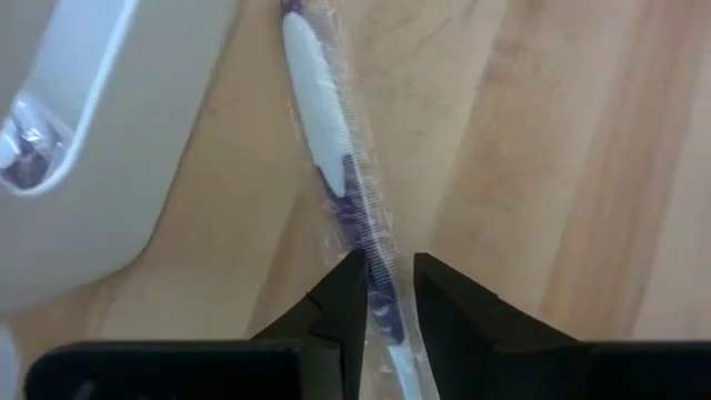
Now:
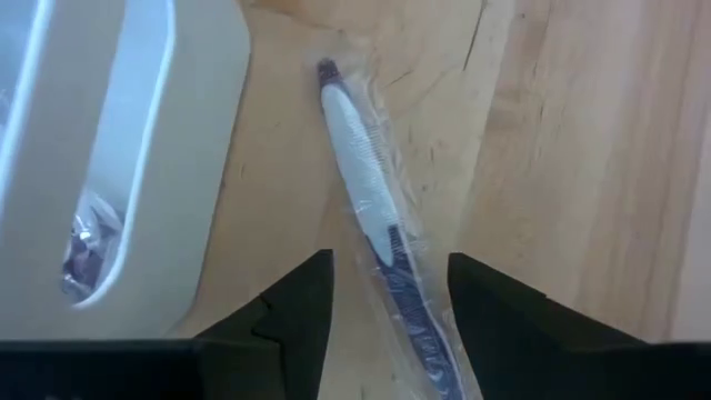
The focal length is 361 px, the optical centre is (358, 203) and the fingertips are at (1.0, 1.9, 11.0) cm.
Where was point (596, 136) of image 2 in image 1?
[589, 95]
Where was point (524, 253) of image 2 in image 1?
[510, 208]
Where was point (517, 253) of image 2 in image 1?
[503, 207]
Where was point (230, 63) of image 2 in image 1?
out of view
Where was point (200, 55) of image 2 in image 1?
out of view
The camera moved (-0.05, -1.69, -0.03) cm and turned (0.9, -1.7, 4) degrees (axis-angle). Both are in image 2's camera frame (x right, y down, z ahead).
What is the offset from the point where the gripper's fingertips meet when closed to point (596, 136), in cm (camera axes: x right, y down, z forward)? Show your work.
In image 1: (589, 95)
Lens distortion: small
With the camera's turn undone = (589, 95) rotated by (-0.9, 1.7, -4) degrees = (595, 83)
Shift in y = 83 − 136 = -53 px
Pixels from centre = 83 − 203 = -120 px
Depth = (focal length × move down − pixels from centre × move ahead) / shift = (361 × (-1.69) − (-120) × (-0.03)) / (-53) = (-610.09 − 3.6) / (-53) = -613.69 / (-53) = 11.6 cm
Right of the camera = (x − centre x) × depth / focal length = (596 − 358) × 11.6 / 361 = 7.6 cm
Down from the camera = (y − centre y) × depth / focal length = (136 − 203) × 11.6 / 361 = -2.2 cm
From the fingertips = (right, down, depth) − fingertips = (7.6, -2.2, 11.6) − (1.0, 1.9, 11.0) = (6.6, -4.1, 0.6) cm
Between the fingers? no
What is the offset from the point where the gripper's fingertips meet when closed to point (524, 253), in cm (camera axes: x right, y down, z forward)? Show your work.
In image 1: (510, 208)
Lens distortion: small
With the camera's turn undone = (510, 208) rotated by (-0.9, 1.7, -4) degrees = (523, 203)
Shift in y = 203 − 253 = -50 px
Pixels from centre = 203 − 203 = 0 px
Depth = (focal length × move down − pixels from centre × move ahead) / shift = (361 × (-1.69) − 0 × (-0.03)) / (-50) = (-610.09 − 0) / (-50) = -610.09 / (-50) = 12.2 cm
Right of the camera = (x − centre x) × depth / focal length = (524 − 358) × 12.2 / 361 = 5.6 cm
Down from the camera = (y − centre y) × depth / focal length = (253 − 203) × 12.2 / 361 = 1.7 cm
From the fingertips = (right, down, depth) − fingertips = (5.6, 1.7, 12.2) − (1.0, 1.9, 11.0) = (4.6, -0.2, 1.2) cm
Between the fingers? maybe
